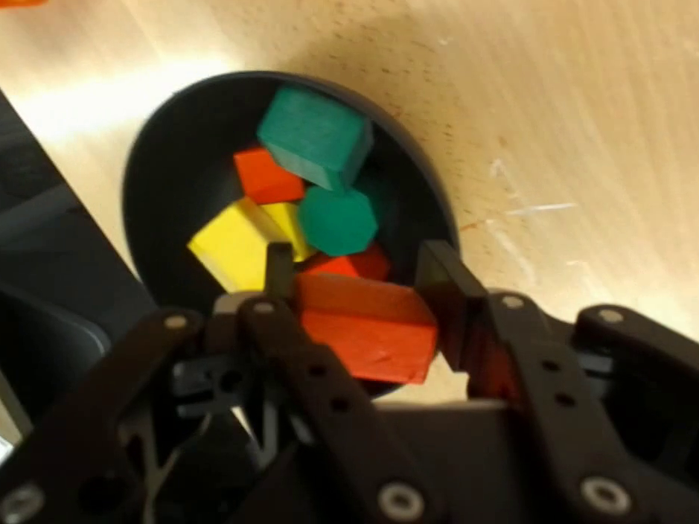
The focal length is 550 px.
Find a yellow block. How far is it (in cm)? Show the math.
Pixel: (230, 242)
Edge pixels: (213, 276), (273, 222)
Apparent span = √((273 - 213)² + (276 - 222)²) = 81 px
Real span ≈ 4.0 cm
Depth = focal length · real span / apparent span = 550 · 4.0 / 81 = 27.2 cm
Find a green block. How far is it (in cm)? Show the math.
Pixel: (313, 134)
Edge pixels: (266, 112), (363, 161)
Apparent span = √((363 - 266)² + (161 - 112)²) = 109 px
Real span ≈ 4.7 cm
Depth = focal length · real span / apparent span = 550 · 4.7 / 109 = 23.7 cm
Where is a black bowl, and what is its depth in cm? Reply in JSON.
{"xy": [181, 182], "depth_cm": 28.4}
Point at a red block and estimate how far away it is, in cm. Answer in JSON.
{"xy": [273, 186], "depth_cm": 27.3}
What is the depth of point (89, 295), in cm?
128.4
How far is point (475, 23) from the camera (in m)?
0.23
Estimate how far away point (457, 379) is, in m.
0.32
